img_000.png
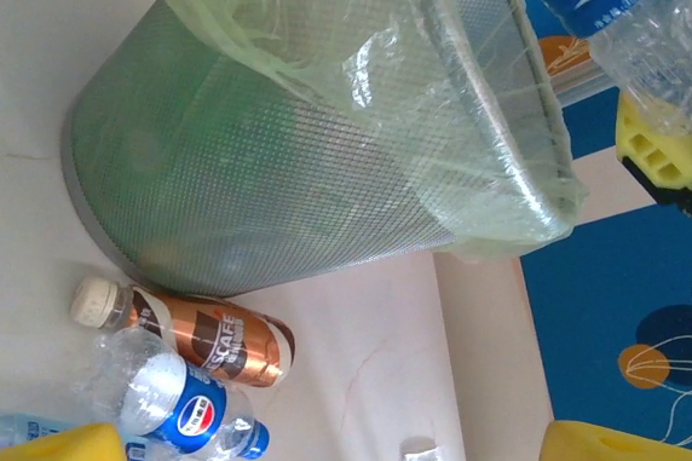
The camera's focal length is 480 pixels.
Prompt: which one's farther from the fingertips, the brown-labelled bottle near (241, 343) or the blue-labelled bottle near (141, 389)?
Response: the brown-labelled bottle

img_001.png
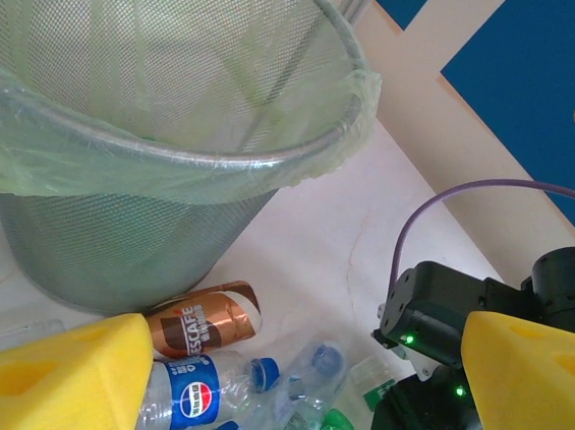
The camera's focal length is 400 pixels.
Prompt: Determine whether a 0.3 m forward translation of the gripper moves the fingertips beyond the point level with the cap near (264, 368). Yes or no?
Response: yes

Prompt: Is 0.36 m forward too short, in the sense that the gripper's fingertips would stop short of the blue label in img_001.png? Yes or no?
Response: no

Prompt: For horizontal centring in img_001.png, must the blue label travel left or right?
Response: right

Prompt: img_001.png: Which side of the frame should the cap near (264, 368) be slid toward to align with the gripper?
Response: right

